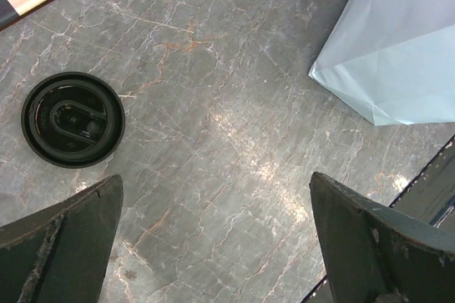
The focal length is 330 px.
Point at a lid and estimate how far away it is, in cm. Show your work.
Pixel: (73, 113)
Endpoints: (22, 119), (124, 119)
Size in the image = 124 - 22 = 102 px
Actual size ≈ 8.8 cm
Distance = focal length · actual size / size in the image = 330 · 8.8 / 102 = 28.5 cm
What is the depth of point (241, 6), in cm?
35.1
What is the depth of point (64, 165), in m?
0.296
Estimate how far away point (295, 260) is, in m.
0.368
